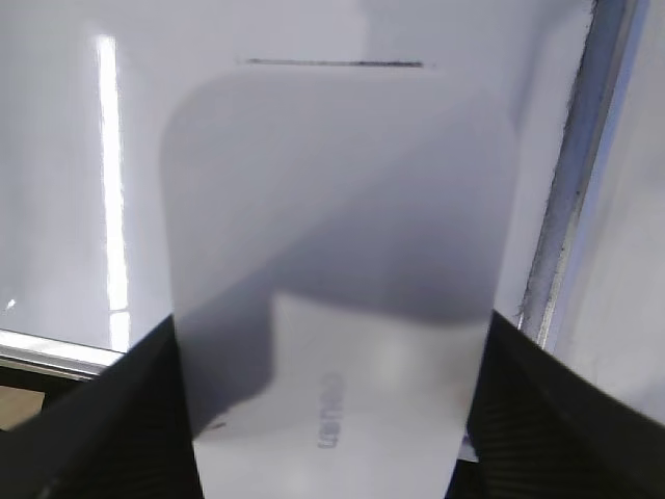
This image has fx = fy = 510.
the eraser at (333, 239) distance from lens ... 3.5 in.
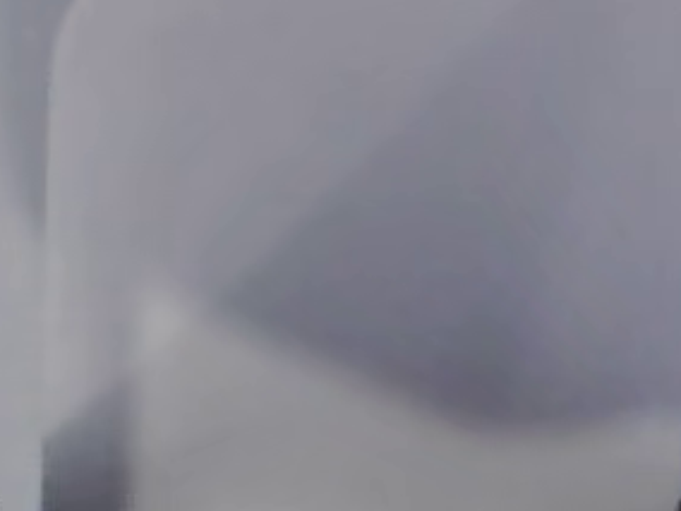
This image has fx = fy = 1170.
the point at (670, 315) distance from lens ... 4.3 in.
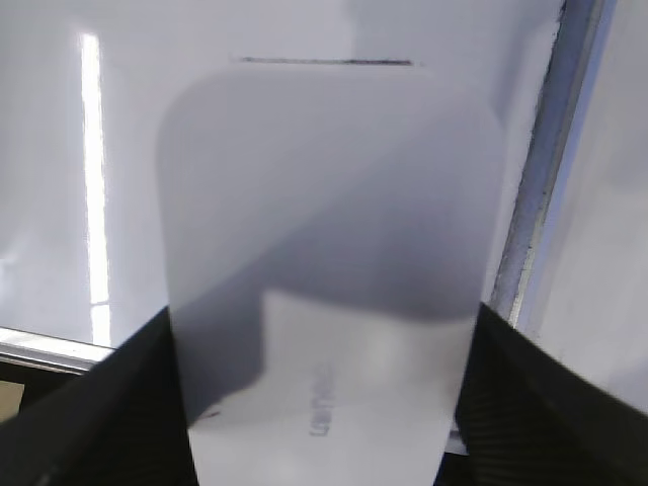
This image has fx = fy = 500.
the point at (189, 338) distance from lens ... 3.9 in.
